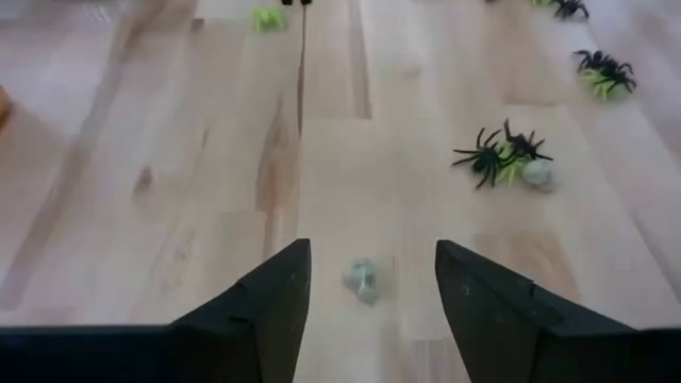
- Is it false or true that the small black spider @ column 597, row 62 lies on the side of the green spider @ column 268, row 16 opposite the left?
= true
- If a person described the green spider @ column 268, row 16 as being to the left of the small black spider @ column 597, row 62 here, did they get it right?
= yes
